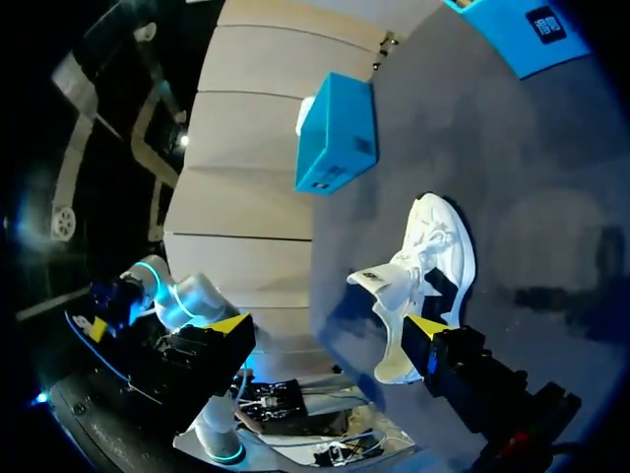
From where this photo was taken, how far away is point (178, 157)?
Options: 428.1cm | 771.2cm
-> 428.1cm
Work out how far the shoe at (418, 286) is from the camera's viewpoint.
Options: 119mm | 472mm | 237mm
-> 237mm
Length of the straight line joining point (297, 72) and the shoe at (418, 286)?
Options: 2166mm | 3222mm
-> 2166mm
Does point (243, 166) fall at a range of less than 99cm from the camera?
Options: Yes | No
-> No
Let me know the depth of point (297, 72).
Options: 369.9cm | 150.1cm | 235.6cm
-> 150.1cm
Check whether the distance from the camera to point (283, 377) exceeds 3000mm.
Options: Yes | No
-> No
